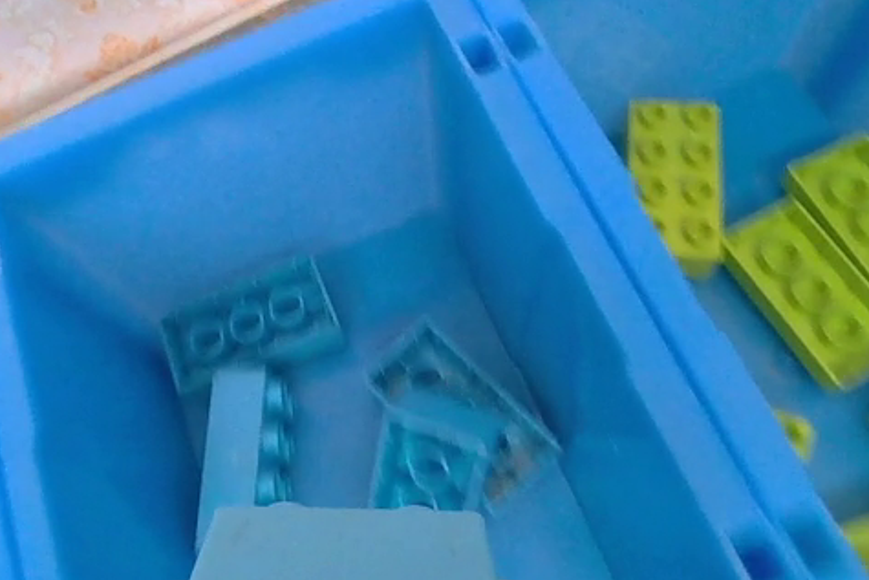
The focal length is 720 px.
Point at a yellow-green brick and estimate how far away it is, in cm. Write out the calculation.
Location: (813, 279)
Edge pixels: (775, 326), (853, 263)
Span in pixels = √((853 − 775)² + (326 − 263)²) = 100 px
True span ≈ 3.5 cm
Depth = focal length × true span ÷ span in pixels = 720 × 3.5 ÷ 100 = 25.2 cm
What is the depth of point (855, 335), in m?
0.242
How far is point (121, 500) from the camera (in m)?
0.201
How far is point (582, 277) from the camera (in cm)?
16.2
